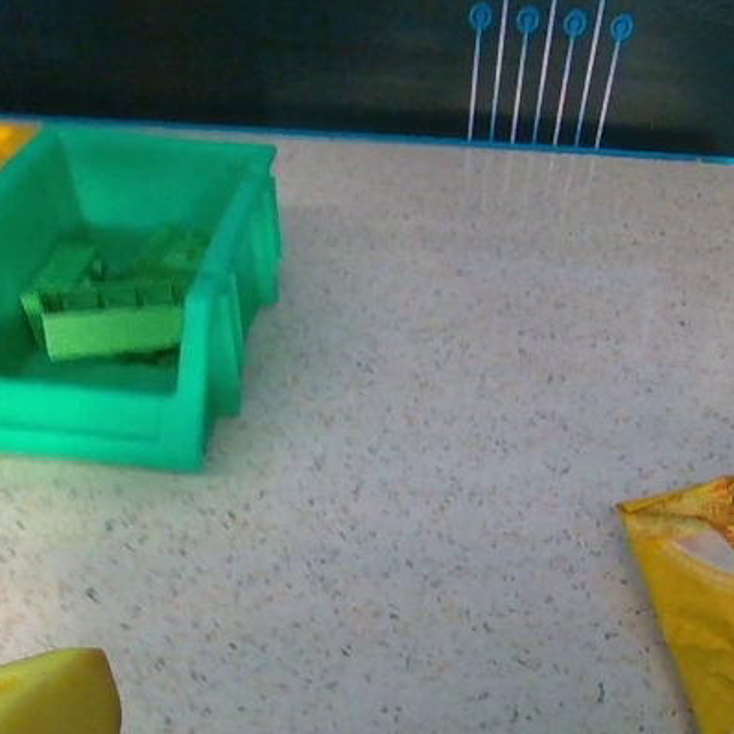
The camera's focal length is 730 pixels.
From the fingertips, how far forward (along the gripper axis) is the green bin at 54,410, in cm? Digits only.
18.3
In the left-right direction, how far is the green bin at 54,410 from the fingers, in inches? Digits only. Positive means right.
-6.4
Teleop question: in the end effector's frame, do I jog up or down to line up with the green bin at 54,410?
down
